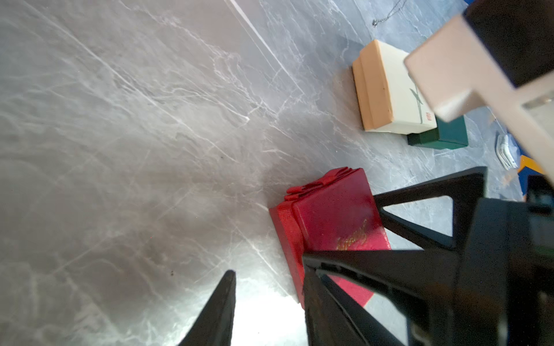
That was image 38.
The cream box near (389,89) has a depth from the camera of 19.9 centimetres.
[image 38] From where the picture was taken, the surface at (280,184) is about 16.8 centimetres away.
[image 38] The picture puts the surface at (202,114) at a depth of 14.7 centimetres.
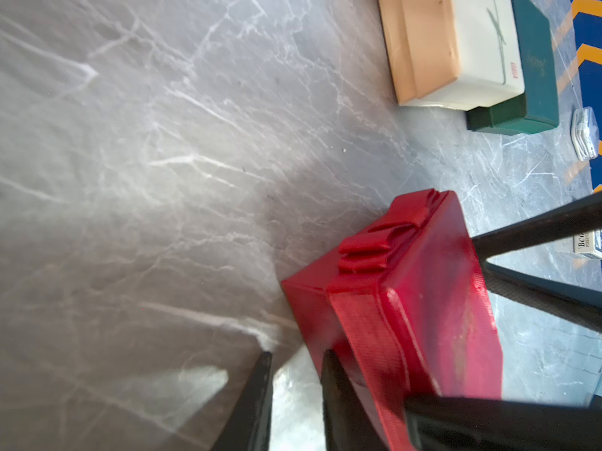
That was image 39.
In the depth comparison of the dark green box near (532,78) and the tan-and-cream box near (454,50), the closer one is the tan-and-cream box.
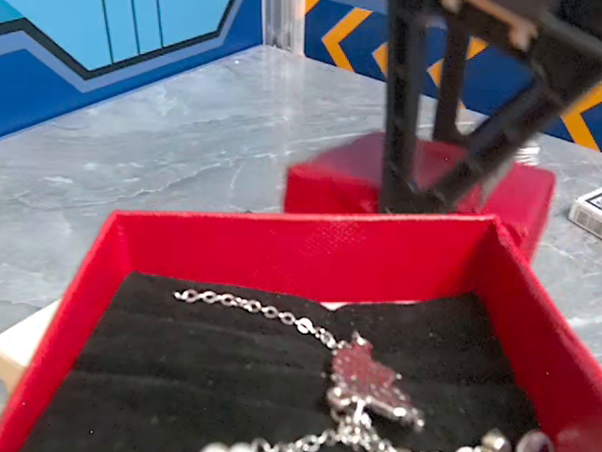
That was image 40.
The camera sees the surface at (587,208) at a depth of 49.0 centimetres.
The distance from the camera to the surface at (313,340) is 11.5 centimetres.
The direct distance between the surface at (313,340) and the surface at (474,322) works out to 3.2 centimetres.
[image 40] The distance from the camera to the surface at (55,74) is 66.7 centimetres.
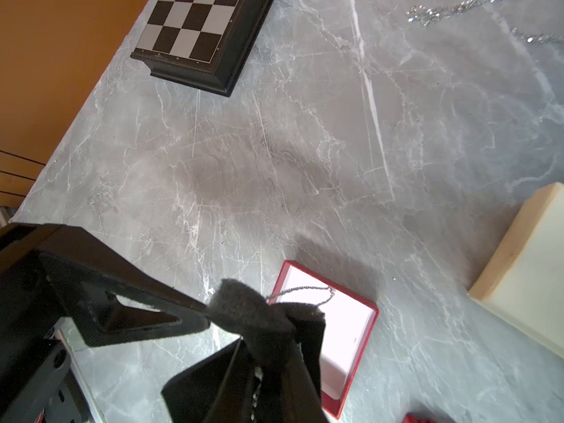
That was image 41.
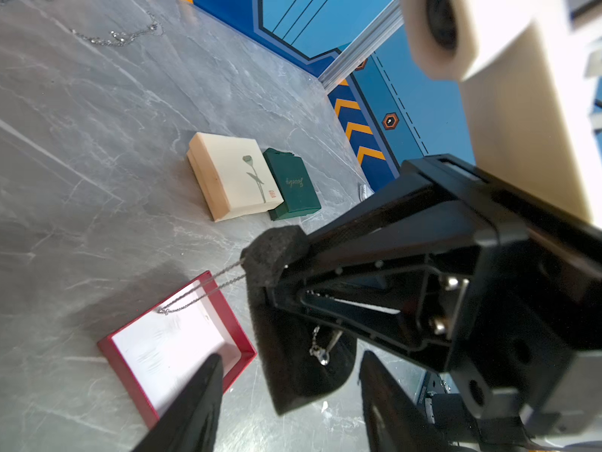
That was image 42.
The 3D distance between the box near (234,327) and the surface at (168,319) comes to 5.5 centimetres.
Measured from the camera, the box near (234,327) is 22.2 centimetres away.
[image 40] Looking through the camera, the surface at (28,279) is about 42.7 centimetres away.
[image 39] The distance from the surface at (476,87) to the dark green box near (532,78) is 8.8 centimetres.
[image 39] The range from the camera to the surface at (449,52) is 11.9 centimetres.
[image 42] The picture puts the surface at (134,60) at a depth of 28.0 centimetres.
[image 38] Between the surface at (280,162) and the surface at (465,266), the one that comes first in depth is the surface at (465,266).
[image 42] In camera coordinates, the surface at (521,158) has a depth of 8.6 centimetres.
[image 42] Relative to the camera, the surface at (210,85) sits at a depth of 36.2 centimetres.
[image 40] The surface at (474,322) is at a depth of 12.0 centimetres.
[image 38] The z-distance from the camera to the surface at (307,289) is 9.2 centimetres.
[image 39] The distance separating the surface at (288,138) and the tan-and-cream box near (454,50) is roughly 8.8 centimetres.
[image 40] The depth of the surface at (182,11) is 77.3 centimetres.
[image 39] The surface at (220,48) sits 9.5 centimetres from the camera.
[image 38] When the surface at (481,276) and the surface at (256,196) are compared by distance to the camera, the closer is the surface at (481,276).
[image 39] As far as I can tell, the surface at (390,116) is 14.8 centimetres from the camera.
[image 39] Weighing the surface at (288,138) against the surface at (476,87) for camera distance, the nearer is the surface at (288,138).
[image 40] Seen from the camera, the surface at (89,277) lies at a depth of 11.4 centimetres.
